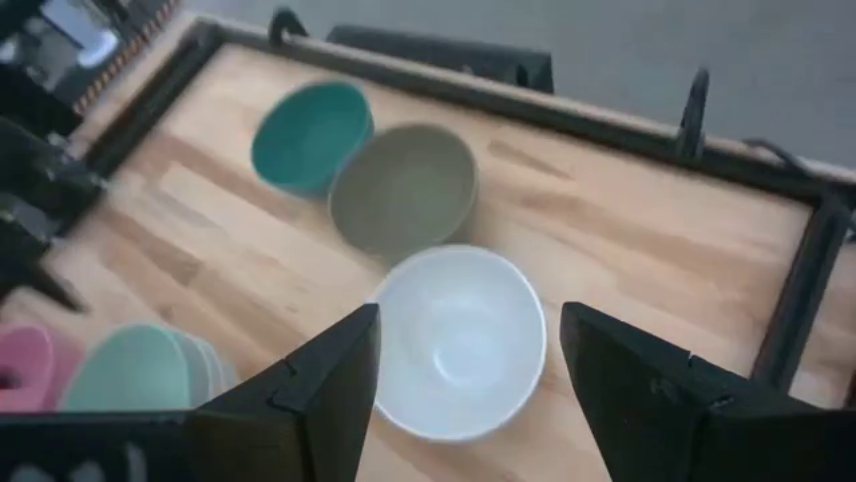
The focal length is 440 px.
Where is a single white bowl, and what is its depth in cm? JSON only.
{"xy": [456, 340], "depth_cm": 39.5}
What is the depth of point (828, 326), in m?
0.327
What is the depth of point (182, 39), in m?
0.764
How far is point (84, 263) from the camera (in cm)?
61.5
